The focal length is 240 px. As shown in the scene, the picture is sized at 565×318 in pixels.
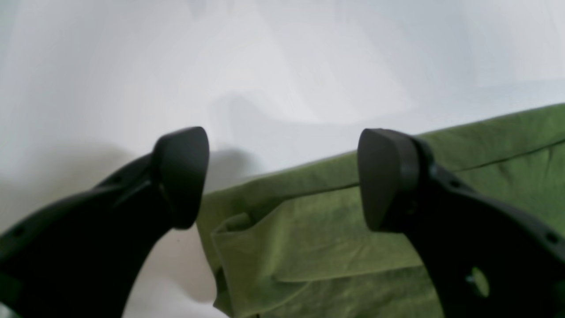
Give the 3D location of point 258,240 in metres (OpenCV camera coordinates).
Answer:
(-0.017, 0.046, 0.140)

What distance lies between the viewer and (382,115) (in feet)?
0.547

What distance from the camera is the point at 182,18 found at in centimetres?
18.0

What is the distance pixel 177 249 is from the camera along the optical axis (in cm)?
17.6

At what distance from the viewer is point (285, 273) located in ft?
0.485

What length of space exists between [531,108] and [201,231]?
0.790 ft

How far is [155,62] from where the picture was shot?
181mm

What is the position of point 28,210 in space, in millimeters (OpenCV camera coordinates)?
(-206, 39, 187)

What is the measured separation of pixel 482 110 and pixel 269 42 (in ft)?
0.508

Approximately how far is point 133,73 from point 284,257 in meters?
0.175

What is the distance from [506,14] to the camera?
0.530 feet

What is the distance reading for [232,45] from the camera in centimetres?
17.6

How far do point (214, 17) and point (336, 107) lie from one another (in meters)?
0.113

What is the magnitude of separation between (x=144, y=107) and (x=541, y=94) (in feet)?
0.923

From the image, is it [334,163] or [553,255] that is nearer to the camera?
[553,255]

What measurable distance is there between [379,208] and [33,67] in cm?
27.8

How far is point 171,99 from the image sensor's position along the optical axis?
0.588 ft

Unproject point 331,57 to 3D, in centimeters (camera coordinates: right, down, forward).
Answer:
(3.2, -7.4, 17.0)

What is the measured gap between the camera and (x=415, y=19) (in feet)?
0.546

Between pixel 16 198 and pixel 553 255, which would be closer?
pixel 553 255
